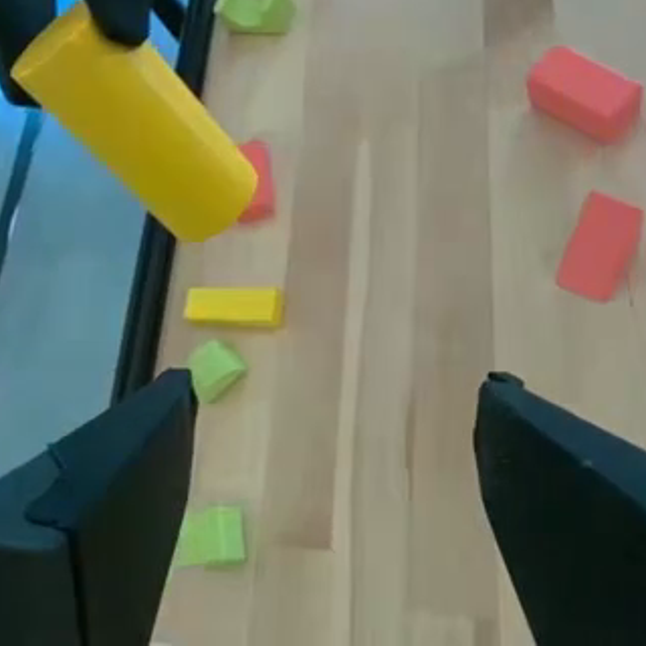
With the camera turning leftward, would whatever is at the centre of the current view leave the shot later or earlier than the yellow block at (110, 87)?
Earlier

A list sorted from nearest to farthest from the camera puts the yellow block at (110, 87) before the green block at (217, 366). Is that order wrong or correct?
Correct

